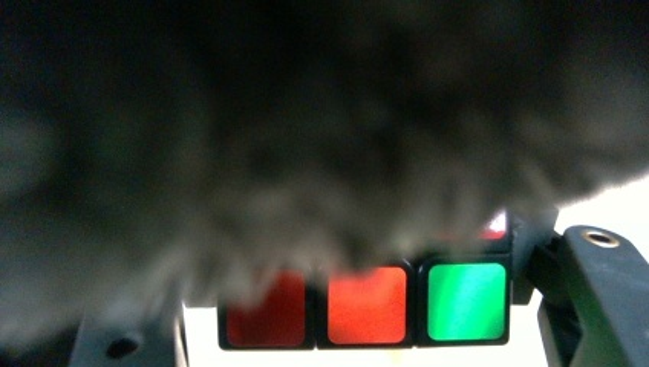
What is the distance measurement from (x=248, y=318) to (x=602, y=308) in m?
0.07

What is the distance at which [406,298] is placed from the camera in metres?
0.08

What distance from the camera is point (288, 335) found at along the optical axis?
83 millimetres

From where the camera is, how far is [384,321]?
0.264 ft

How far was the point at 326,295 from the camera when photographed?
3.17 inches

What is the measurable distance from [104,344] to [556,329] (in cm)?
9.3

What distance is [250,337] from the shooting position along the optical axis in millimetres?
83

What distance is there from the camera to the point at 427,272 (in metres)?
0.08

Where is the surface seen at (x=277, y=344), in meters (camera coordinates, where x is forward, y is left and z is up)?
(0.083, 0.012, -0.040)

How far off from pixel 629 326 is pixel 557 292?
0.94 inches

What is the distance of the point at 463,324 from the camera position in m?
0.08

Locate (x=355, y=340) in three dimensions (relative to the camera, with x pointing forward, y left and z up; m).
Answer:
(0.082, -0.008, -0.039)

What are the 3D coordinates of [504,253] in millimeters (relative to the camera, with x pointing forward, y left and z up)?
(78, -42, -16)

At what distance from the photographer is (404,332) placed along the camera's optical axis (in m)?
0.08

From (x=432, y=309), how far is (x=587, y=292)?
3.1cm

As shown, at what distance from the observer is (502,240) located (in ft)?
0.26

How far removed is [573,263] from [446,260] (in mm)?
25
